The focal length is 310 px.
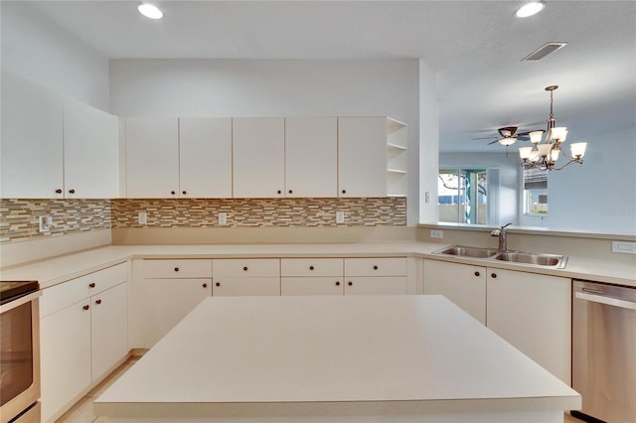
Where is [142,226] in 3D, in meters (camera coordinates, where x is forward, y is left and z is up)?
(3.05, 1.75, -0.15)

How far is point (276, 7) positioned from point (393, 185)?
6.01 feet

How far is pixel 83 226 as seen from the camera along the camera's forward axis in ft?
8.87

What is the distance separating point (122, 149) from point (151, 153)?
0.85 feet

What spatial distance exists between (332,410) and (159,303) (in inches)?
92.1

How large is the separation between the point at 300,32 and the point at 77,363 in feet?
9.55

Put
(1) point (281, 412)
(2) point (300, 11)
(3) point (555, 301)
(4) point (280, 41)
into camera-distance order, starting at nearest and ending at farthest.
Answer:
(1) point (281, 412), (3) point (555, 301), (2) point (300, 11), (4) point (280, 41)

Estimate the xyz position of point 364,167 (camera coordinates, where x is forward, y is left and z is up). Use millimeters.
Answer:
(2811, -426, 407)

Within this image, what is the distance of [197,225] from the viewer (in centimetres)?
307

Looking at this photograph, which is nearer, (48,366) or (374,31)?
(48,366)

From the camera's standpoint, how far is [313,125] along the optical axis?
9.14ft

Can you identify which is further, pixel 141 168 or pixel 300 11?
pixel 141 168

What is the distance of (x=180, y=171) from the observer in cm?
277

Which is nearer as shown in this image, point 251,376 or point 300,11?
point 251,376

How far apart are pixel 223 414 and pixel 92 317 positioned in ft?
6.40

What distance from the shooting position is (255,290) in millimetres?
2512

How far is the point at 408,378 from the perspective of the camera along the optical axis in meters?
0.69

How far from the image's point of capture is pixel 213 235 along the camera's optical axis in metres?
3.08

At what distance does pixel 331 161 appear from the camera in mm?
2799

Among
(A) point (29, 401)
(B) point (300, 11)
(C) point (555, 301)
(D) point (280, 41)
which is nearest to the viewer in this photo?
(A) point (29, 401)

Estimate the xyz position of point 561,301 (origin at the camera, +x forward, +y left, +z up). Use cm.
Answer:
(189, -151, -56)

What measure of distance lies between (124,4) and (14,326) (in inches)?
87.4

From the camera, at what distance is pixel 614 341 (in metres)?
1.69
